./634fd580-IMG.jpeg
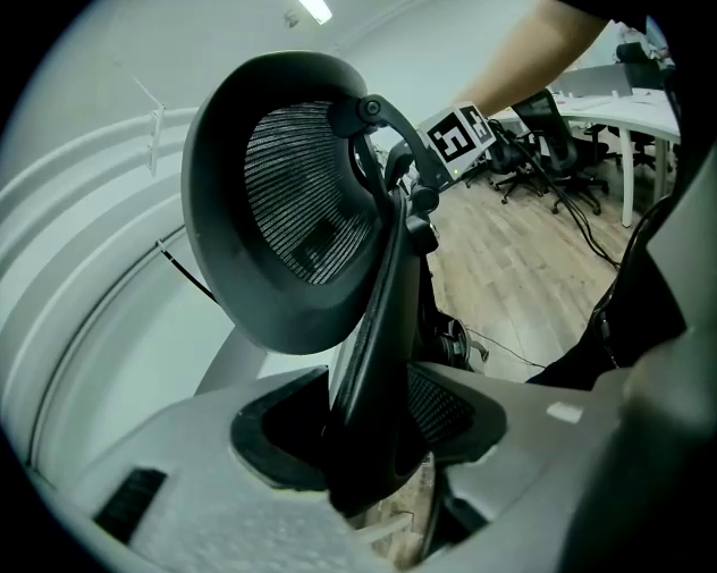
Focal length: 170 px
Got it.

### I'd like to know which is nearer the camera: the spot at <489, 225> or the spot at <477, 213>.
the spot at <489, 225>

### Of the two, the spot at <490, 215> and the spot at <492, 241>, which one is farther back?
the spot at <490, 215>

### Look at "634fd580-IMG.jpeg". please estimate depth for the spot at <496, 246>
1.16 metres

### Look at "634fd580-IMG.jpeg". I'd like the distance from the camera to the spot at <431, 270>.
1.54 metres

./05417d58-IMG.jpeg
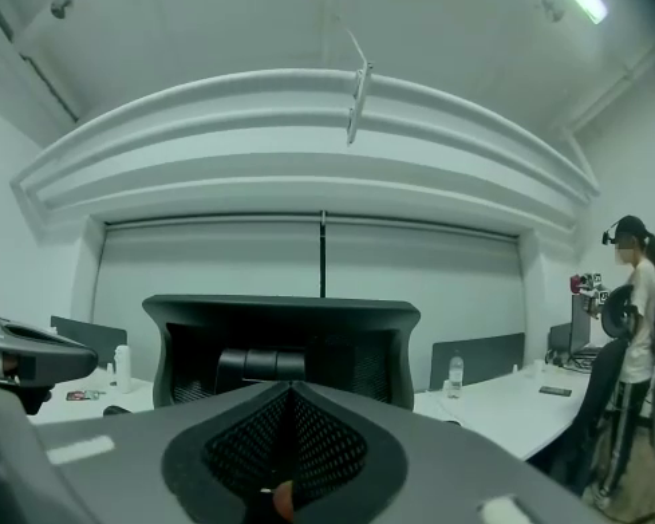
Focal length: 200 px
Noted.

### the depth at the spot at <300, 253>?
1.22 metres

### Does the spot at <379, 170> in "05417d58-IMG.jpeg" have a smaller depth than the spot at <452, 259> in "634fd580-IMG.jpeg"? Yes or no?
yes

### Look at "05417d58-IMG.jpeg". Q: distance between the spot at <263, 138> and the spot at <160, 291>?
1.14 metres

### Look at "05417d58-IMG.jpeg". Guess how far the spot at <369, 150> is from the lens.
1.11 metres

